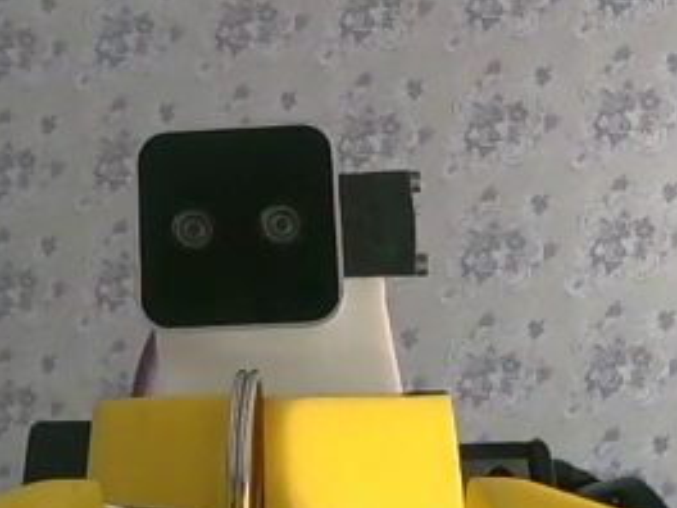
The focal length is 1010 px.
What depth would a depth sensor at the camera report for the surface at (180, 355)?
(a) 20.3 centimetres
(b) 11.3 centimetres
a
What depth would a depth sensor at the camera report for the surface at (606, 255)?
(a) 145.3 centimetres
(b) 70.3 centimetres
b
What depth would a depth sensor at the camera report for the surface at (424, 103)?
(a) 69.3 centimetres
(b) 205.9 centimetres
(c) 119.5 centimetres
a
